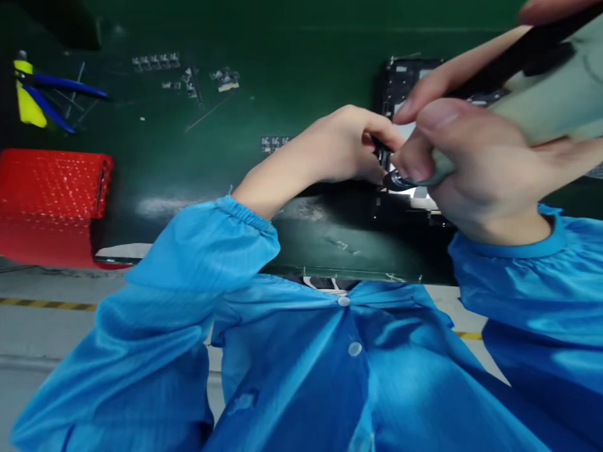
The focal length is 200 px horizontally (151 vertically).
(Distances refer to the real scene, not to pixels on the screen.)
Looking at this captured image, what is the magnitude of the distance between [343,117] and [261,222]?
128 millimetres

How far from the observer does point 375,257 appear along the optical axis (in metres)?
0.25

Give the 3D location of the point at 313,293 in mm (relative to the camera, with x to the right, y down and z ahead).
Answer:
(20, 161, 368)

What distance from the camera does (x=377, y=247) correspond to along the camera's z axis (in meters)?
0.25

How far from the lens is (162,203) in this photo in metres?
0.21

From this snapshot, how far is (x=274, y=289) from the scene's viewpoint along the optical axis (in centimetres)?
37.1

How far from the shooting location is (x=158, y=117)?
0.21 meters

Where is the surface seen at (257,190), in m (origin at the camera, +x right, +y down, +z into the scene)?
(-0.034, -0.036, 0.148)

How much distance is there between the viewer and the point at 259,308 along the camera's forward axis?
0.36m

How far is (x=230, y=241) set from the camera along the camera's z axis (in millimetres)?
139

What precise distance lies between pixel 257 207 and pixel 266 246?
0.05 meters

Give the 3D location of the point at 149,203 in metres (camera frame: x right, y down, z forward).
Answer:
(-0.186, -0.037, 0.210)

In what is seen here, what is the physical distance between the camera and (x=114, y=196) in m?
0.20

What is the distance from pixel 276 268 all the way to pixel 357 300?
208 mm

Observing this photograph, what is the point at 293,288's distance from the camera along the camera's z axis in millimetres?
370
